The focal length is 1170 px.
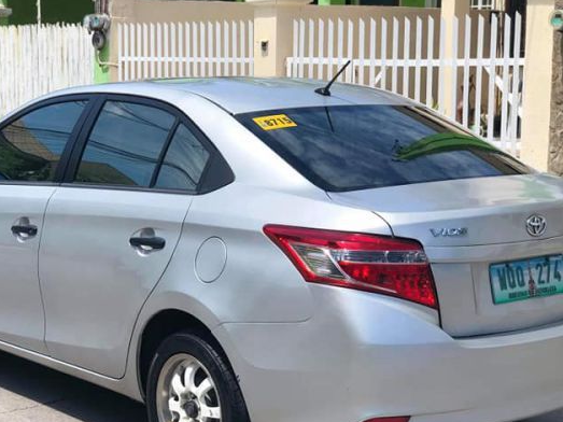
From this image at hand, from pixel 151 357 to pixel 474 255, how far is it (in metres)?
1.56

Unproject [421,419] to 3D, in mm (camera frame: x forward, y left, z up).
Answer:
(4283, -515, -766)

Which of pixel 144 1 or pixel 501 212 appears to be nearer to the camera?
pixel 501 212

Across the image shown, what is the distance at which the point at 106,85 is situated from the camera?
5778mm

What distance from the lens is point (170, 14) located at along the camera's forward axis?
616 inches

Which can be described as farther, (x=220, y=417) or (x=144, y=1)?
(x=144, y=1)

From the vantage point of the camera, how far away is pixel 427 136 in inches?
213

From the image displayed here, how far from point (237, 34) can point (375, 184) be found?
8250mm

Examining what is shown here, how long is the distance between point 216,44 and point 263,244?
8568mm

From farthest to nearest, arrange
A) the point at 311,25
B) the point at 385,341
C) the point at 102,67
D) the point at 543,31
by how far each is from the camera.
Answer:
the point at 102,67
the point at 311,25
the point at 543,31
the point at 385,341

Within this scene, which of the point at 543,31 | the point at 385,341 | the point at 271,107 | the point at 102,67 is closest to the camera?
the point at 385,341

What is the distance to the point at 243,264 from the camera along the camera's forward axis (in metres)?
4.56

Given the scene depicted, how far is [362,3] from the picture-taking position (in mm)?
20703

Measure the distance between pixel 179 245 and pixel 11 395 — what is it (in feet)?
6.43

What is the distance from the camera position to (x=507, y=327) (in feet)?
14.8

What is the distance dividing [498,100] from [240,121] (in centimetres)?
711

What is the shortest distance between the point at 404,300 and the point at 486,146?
1.59m

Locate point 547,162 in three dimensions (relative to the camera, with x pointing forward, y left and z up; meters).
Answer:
(9.62, -2.17, 0.40)

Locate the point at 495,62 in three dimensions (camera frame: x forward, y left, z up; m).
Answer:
(9.98, -1.81, 1.25)

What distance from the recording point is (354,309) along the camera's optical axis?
4.23 m

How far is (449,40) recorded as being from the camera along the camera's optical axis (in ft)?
39.7

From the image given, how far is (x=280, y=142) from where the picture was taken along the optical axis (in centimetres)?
495

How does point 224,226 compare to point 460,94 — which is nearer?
point 224,226
